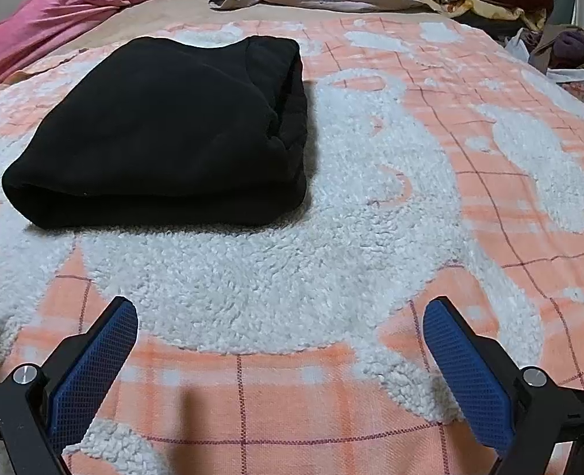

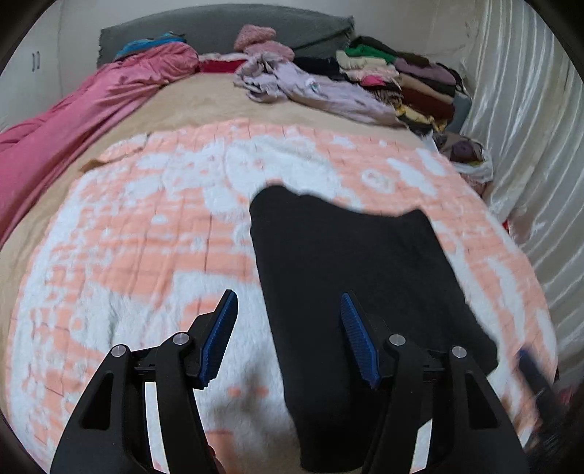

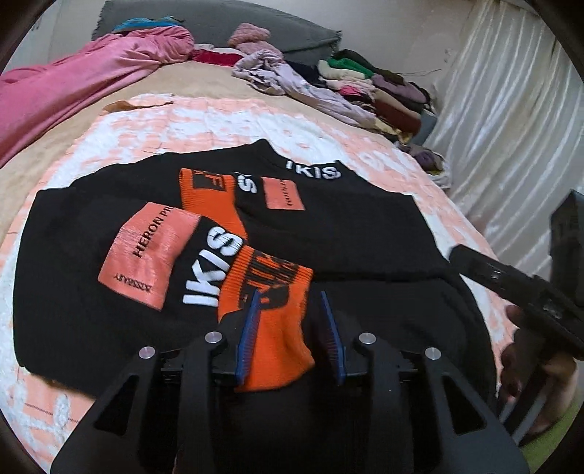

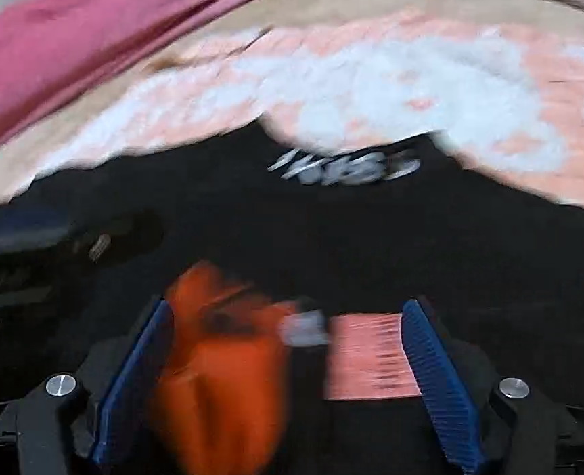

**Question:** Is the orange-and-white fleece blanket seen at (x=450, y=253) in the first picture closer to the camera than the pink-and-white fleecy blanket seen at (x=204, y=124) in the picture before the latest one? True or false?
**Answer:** True

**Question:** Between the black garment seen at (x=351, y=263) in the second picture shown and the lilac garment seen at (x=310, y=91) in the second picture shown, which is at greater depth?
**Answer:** The lilac garment

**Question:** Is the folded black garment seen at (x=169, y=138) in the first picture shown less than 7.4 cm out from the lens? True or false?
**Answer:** False

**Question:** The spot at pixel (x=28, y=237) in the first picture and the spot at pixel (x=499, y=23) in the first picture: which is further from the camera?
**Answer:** The spot at pixel (x=499, y=23) in the first picture

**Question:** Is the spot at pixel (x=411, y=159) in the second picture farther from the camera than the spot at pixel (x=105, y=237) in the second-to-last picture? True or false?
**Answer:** True

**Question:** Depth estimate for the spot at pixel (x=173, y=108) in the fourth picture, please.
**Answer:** 44.2 cm

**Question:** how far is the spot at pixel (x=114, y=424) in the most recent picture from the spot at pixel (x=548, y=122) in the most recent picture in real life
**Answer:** 35.1 cm

